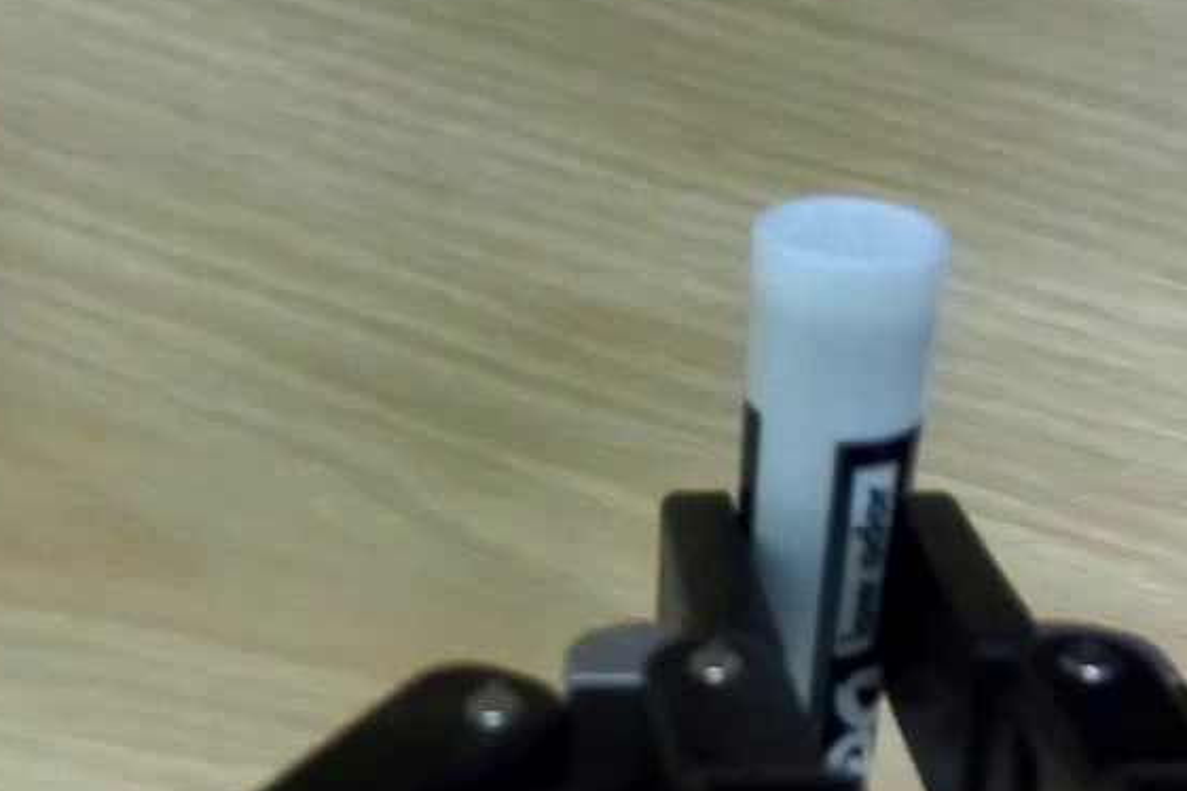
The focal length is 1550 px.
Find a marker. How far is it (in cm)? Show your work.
Location: (845, 252)
Edges: (743, 468), (902, 493)
Size in pixels = sqrt((902 - 743)^2 + (493 - 468)^2) = 161 px
Actual size ≈ 1.6 cm
Distance = focal length * actual size / size in pixels = 1550 * 1.6 / 161 = 15.4 cm
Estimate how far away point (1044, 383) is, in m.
0.25
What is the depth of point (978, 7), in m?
0.23
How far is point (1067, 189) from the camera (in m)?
0.24
